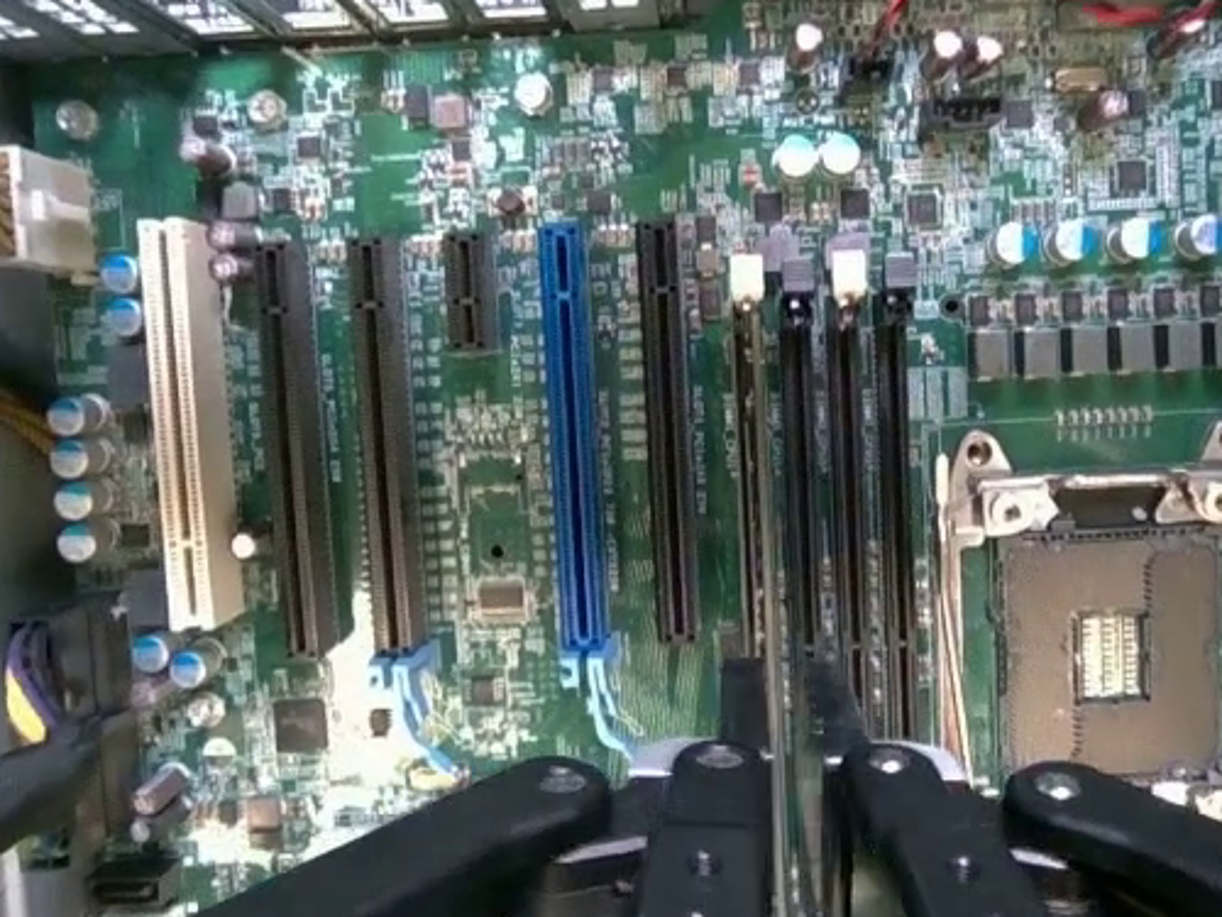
Check the length of the white socket at pixel <182, 429>. Give it in cm. Answer in a sentence.

Measured end to end, the white socket at pixel <182, 429> is approximately 8.5 centimetres.

Kindly provide the distance between the ram at pixel <756, 526> and the bare CPU socket at pixel <1115, 624>. Give it in cm. Answer in a sentence.

distance from the ram to the bare CPU socket at pixel <1115, 624> is roughly 8.3 centimetres

How long would a straight line from the blue socket at pixel <568, 438> to the white socket at pixel <182, 429> be in cm? Answer in a sentence.

The distance separating the blue socket at pixel <568, 438> and the white socket at pixel <182, 429> is roughly 7.9 centimetres.

What's the distance from my viewpoint to the white socket at pixel <182, 429> in cm? Answer in a sentence.

The distance from the camera to the white socket at pixel <182, 429> is 19.6 centimetres.

